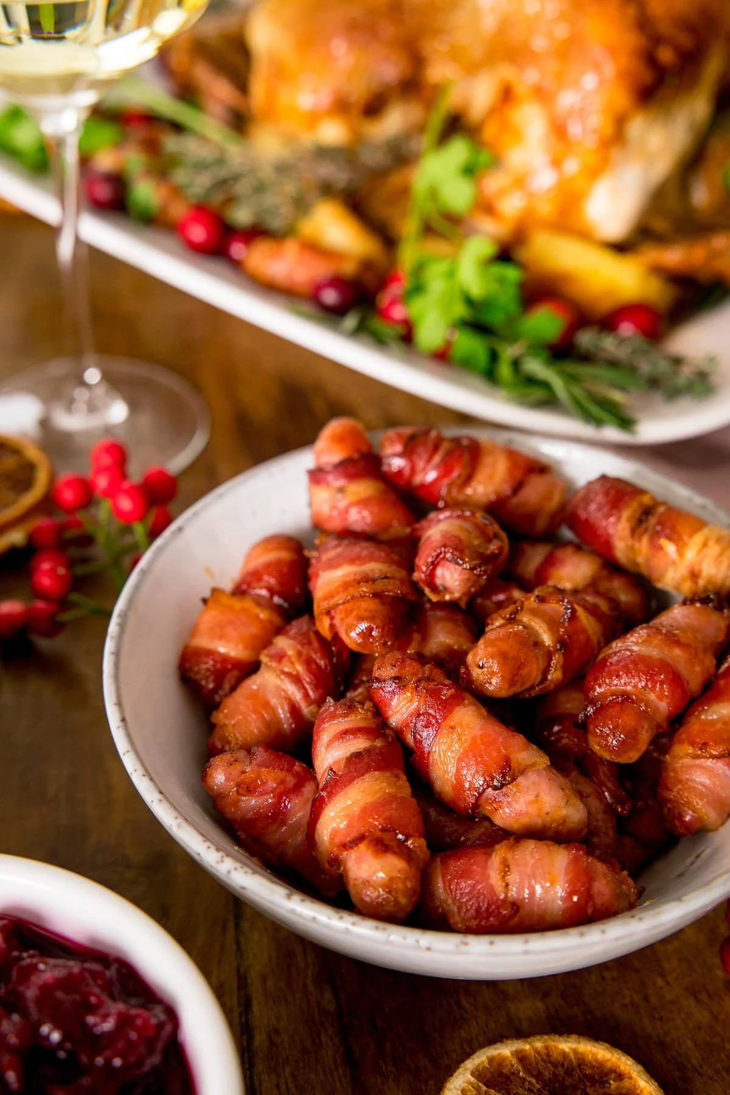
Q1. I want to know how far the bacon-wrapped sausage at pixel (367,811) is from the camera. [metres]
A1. Looking through the camera, the bacon-wrapped sausage at pixel (367,811) is about 0.356 metres away.

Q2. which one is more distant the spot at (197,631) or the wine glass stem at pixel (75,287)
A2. Between the spot at (197,631) and the wine glass stem at pixel (75,287), the object deeper in the scene is the wine glass stem at pixel (75,287).

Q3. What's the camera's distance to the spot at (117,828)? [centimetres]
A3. The camera sees the spot at (117,828) at a depth of 41.4 centimetres.

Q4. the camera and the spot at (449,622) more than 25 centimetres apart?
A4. yep

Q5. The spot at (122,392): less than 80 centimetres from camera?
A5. yep

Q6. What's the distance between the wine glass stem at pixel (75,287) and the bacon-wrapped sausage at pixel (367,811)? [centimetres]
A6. A string stretched from the wine glass stem at pixel (75,287) to the bacon-wrapped sausage at pixel (367,811) would measure 26.1 centimetres.

